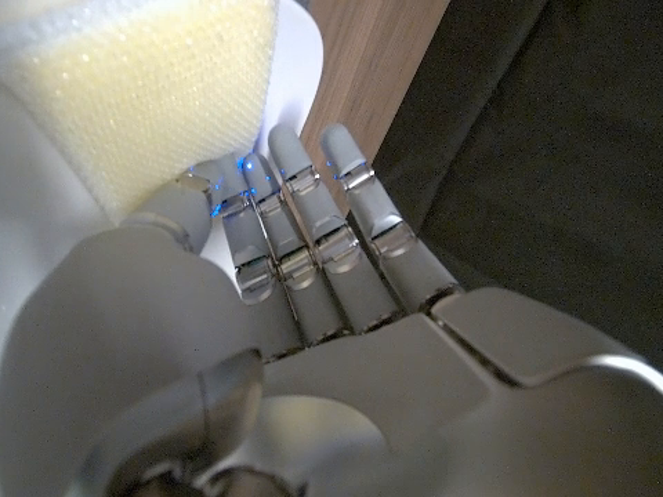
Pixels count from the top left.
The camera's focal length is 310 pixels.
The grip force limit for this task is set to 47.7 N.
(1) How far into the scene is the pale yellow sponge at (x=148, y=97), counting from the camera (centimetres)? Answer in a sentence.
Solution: In this image, the depth of the pale yellow sponge at (x=148, y=97) is roughly 9 cm.
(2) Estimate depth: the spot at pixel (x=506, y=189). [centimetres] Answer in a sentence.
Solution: The camera is separated from the spot at pixel (x=506, y=189) by 39 cm.
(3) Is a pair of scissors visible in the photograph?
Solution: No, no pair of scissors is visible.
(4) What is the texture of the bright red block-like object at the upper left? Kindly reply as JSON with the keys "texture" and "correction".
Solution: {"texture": "bumpy, mesh-like", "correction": "The object at the upper left is pale yellow, not bright red."}
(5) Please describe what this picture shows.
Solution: A grey robotic hand with jointed fingers is seen from its wrist, beside a pale yellow, textured, sponge-like object against a white surface, with a wood-grained surface and a dark area beyond.
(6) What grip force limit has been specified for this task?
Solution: 47.7 N
